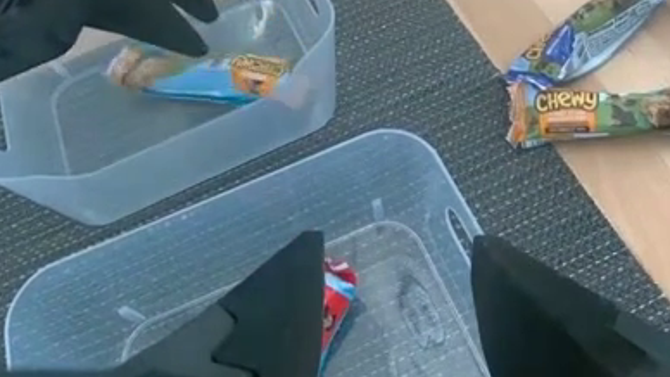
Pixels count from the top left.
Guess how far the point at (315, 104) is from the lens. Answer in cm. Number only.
33
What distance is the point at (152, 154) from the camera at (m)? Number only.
0.30
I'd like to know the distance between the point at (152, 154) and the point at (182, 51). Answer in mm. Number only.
60
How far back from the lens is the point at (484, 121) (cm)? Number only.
34
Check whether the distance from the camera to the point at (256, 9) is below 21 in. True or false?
true
